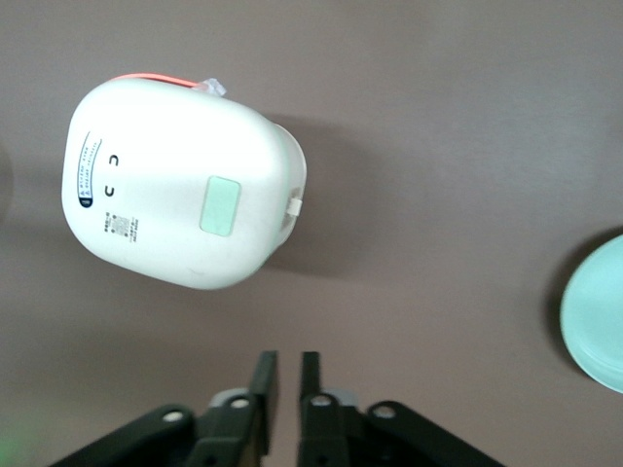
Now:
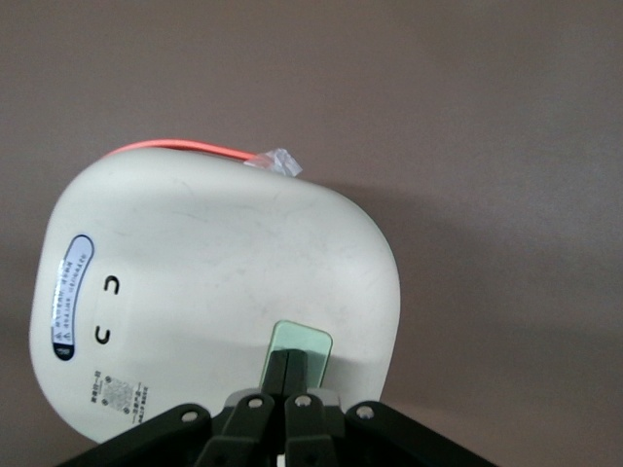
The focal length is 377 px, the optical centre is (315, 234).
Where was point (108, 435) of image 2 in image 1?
[116, 251]
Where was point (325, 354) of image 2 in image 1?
[236, 194]
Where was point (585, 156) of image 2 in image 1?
[450, 93]
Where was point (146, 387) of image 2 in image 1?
[137, 220]
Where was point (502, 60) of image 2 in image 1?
[394, 20]
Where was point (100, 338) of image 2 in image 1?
[108, 192]
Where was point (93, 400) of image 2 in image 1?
[106, 230]
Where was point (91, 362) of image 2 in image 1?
[103, 207]
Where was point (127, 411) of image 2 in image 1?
[126, 235]
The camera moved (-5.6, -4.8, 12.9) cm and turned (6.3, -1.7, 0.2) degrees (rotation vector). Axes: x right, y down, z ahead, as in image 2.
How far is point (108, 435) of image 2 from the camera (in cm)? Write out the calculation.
Same point in image 1: (116, 251)
Lens distortion: small
Without the rotation = (116, 251) rotated by (-6.3, 1.7, -0.2) degrees = (128, 293)
Shift in y = 293 - 435 = -142 px
Pixels from centre = 293 - 234 = 59 px
Depth = (focal length * move down - pixels from centre * move ahead) / shift = (377 * (-4.8) - 59 * 12.9) / (-142) = (-1809.6 - 761.1) / (-142) = -2570.7 / (-142) = 18.1 cm
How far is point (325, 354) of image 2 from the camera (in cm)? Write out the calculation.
Same point in image 1: (236, 194)
Lens distortion: small
Without the rotation = (236, 194) rotated by (-6.3, 1.7, -0.2) degrees = (248, 236)
Shift in y = 236 - 354 = -118 px
Pixels from centre = 236 - 234 = 2 px
Depth = (focal length * move down - pixels from centre * move ahead) / shift = (377 * (-4.8) - 2 * 12.9) / (-118) = (-1809.6 - 25.8) / (-118) = -1835.4 / (-118) = 15.6 cm
